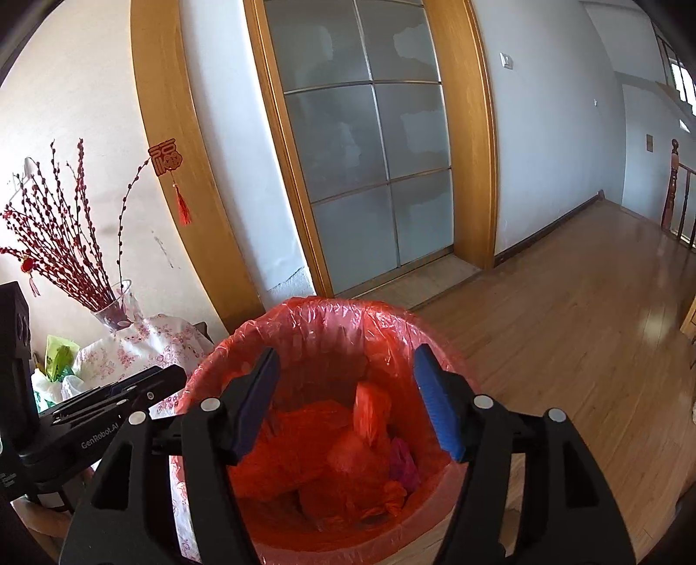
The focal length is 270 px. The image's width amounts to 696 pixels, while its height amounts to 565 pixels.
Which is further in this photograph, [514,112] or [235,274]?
[514,112]

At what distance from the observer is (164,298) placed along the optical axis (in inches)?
29.66

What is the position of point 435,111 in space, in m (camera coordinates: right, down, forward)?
(0.471, -0.911, 1.159)

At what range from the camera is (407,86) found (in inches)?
41.10

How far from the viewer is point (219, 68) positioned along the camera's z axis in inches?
20.29

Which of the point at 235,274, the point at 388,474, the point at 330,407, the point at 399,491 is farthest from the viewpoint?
the point at 235,274

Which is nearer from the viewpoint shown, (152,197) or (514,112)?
(152,197)

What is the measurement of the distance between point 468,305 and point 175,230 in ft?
4.266

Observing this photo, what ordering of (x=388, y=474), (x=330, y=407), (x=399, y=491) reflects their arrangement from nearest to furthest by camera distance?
(x=399, y=491), (x=388, y=474), (x=330, y=407)

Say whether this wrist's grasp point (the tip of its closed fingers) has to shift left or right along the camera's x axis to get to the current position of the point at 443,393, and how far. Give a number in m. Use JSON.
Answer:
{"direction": "right", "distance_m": 0.032}

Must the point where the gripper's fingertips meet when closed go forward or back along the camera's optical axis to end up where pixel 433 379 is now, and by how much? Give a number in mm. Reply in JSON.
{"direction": "back", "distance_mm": 38}

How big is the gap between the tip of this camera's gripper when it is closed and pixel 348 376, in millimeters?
237

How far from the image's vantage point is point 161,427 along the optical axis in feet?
0.208

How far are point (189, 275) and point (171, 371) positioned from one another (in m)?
0.733

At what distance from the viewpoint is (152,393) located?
12.6cm

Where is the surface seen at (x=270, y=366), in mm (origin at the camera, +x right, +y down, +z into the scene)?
(-32, 35, 104)

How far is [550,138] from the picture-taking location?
121.7 centimetres

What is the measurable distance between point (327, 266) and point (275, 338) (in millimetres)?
1042

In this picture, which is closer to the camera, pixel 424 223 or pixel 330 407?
pixel 330 407

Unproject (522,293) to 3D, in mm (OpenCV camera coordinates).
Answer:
(951, 59, 1230)

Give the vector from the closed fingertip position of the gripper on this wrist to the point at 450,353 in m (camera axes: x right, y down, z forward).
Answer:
(0.092, 0.027, 0.092)

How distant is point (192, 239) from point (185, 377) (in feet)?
2.208

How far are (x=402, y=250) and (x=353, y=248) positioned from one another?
1.004ft

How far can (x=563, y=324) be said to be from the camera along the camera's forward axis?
0.992 m

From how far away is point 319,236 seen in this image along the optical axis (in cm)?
124.7

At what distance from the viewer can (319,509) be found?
9.31 inches

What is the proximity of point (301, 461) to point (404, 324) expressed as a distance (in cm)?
20.6
